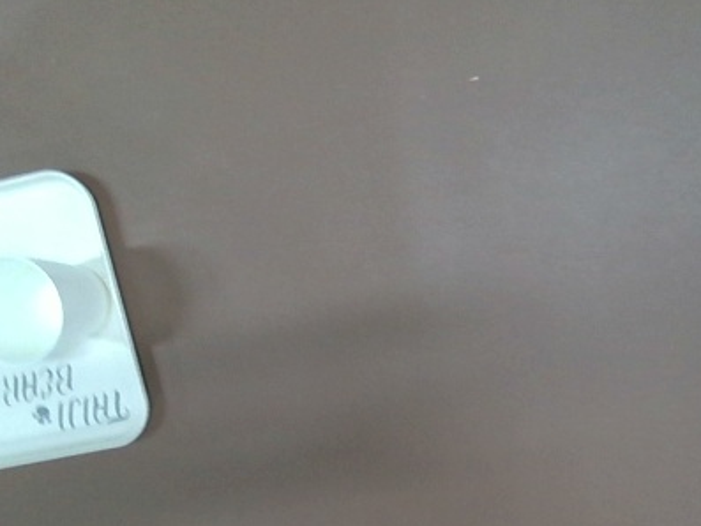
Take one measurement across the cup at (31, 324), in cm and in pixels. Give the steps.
Real size ≈ 7.3 cm
Endpoints: (31, 258), (31, 362)
Apparent size = 362 − 258 = 104 px
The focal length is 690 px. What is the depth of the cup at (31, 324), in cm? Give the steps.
Depth = focal length × real size ÷ apparent size = 690 × 7.3 ÷ 104 = 48.4 cm
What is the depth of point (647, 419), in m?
0.530
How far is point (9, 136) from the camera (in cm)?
52.2
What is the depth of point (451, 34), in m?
0.490
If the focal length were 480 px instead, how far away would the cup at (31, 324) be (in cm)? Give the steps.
Depth = focal length × real size ÷ apparent size = 480 × 7.3 ÷ 104 = 33.7 cm
